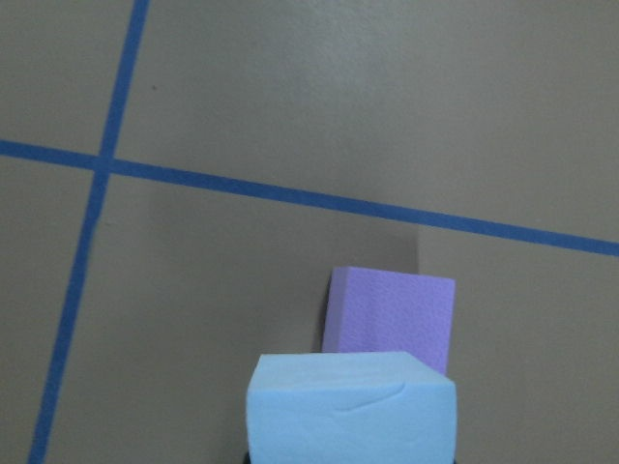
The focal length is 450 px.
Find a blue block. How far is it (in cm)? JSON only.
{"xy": [323, 408], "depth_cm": 13.3}
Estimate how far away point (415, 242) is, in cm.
31.8
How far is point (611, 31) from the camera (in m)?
0.35
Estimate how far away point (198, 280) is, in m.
0.30
